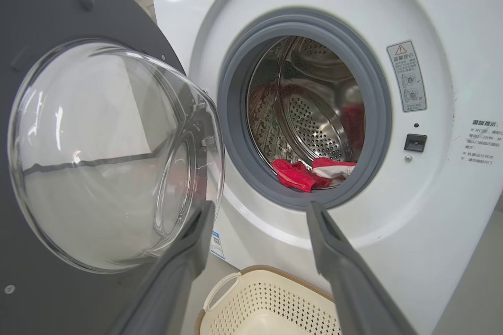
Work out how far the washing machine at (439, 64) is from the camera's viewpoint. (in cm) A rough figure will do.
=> 24
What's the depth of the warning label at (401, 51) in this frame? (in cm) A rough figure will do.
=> 27
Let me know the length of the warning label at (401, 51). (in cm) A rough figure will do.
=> 8
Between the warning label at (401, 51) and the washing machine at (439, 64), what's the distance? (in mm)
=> 45
